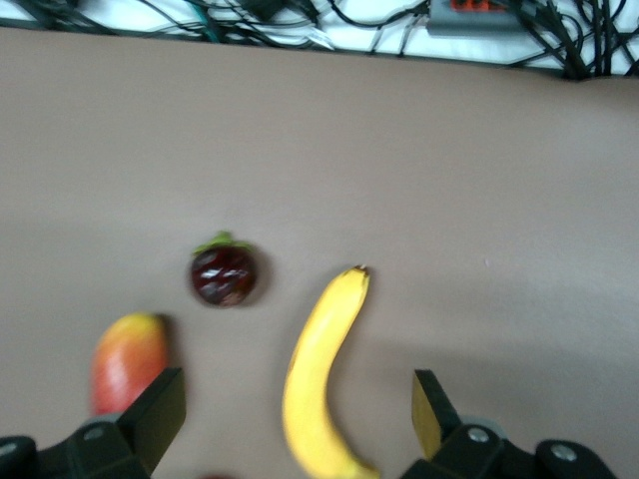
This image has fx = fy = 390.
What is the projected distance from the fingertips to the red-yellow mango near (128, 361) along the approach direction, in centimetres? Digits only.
16.0
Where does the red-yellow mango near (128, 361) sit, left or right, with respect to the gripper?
left
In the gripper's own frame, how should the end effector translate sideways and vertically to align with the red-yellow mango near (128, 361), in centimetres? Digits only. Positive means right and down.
[-15.6, 5.3]
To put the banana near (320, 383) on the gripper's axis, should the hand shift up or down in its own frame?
down
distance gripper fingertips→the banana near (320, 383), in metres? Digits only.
0.168
